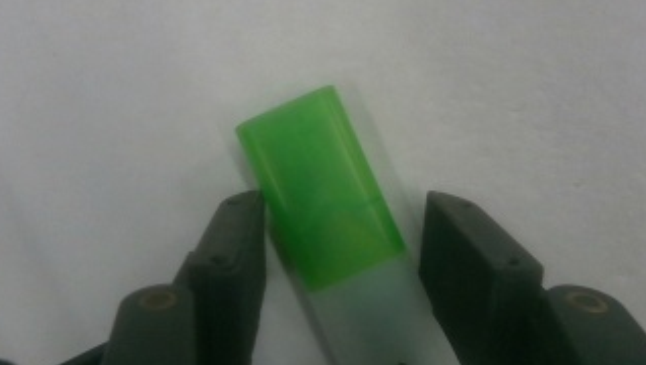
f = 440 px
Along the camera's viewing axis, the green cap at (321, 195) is 3.9 inches out.
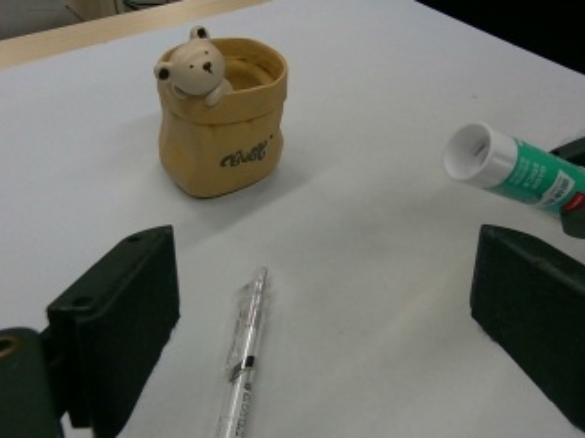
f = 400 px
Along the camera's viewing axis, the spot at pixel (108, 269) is 3.0 inches out.
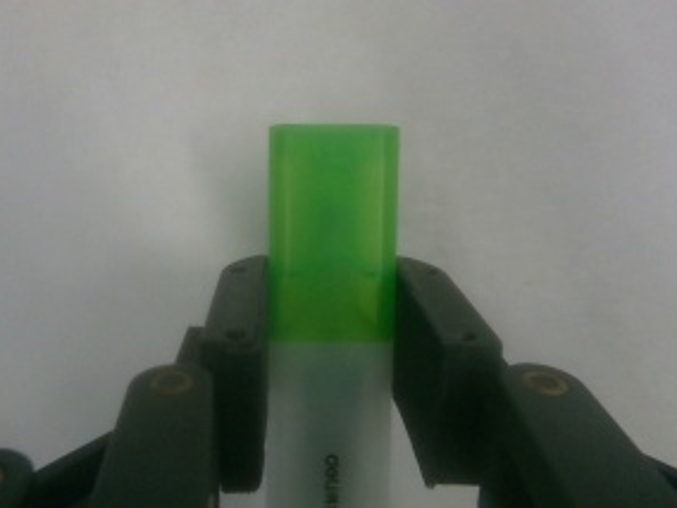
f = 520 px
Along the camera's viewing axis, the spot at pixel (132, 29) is 4.9 inches out.
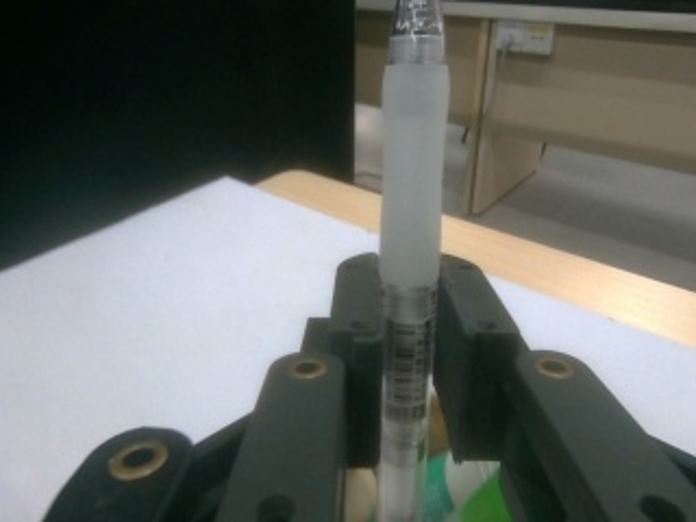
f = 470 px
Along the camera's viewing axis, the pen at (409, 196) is 3.4 inches out.
